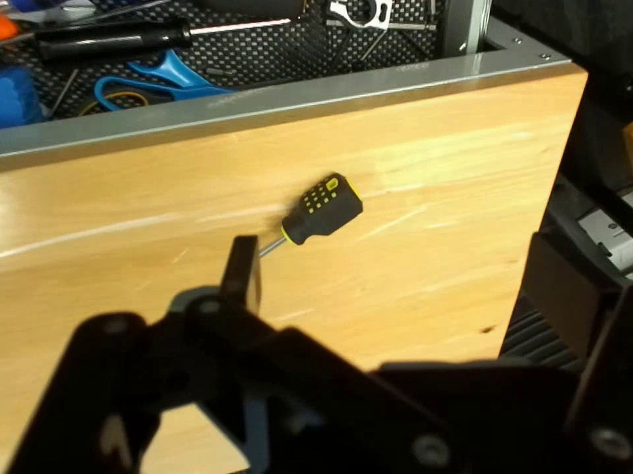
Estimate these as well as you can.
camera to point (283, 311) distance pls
491 mm.
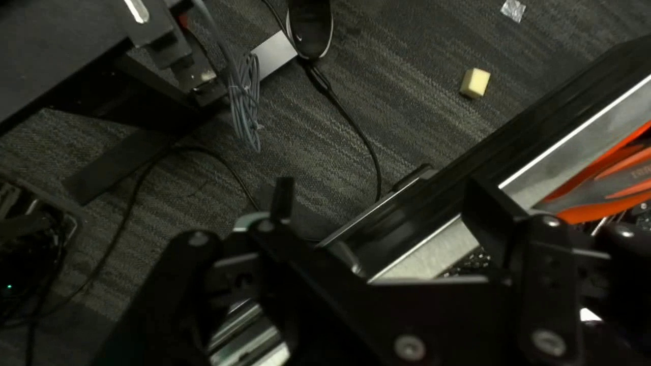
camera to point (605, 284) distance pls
103 mm.
